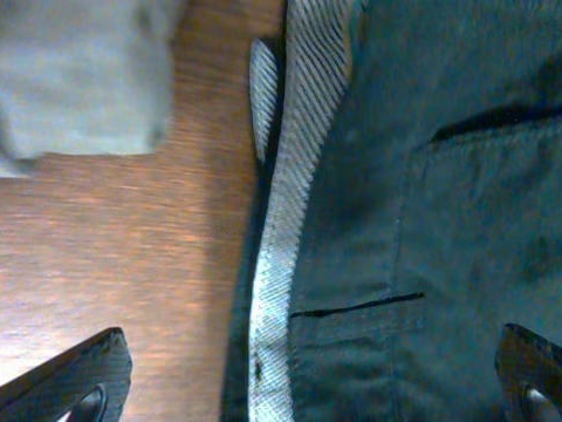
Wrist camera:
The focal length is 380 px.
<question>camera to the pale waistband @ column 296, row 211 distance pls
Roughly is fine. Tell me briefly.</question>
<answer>149 mm, roughly.</answer>
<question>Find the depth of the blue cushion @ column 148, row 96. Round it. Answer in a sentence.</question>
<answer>I can't find the blue cushion in this picture.</answer>
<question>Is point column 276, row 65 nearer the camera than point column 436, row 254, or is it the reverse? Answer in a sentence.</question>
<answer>Point column 276, row 65 is closest.</answer>
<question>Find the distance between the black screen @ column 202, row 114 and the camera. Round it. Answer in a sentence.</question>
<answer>I don't see the black screen anywhere in the frame.</answer>
